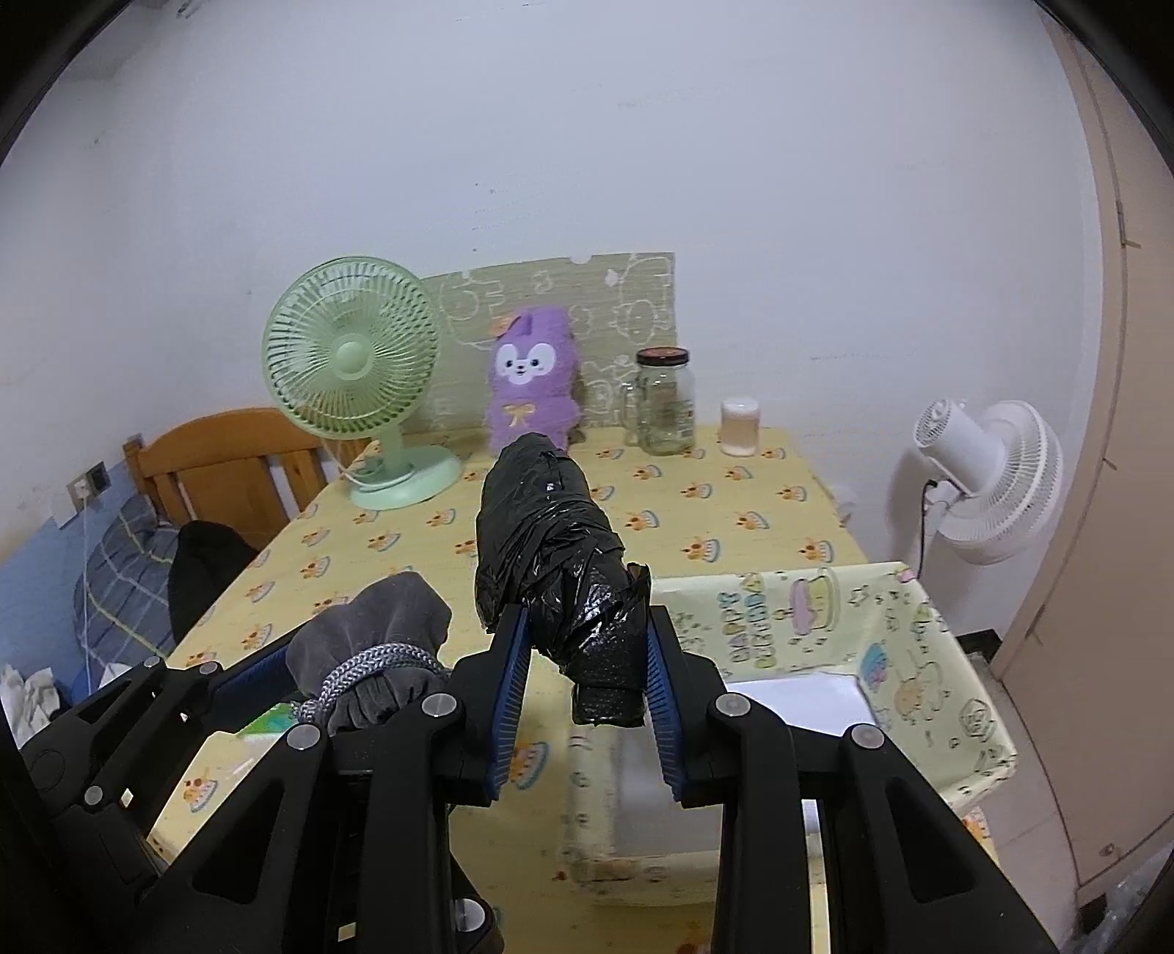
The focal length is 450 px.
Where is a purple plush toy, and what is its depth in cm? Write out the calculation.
Position in the image: (536, 356)
Edge pixels: (489, 379), (573, 377)
Span in the image = √((573 - 489)² + (379 - 377)²) = 84 px
Real span ≈ 12.3 cm
Distance from the camera = focal length × real span / span in the image = 450 × 12.3 / 84 = 65.9 cm
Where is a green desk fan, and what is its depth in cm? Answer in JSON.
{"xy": [352, 339], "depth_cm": 41.8}
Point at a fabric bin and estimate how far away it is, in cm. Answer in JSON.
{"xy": [870, 624], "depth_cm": 24.1}
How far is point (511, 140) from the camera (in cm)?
51.5
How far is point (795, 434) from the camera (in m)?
0.710
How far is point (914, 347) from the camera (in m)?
0.599
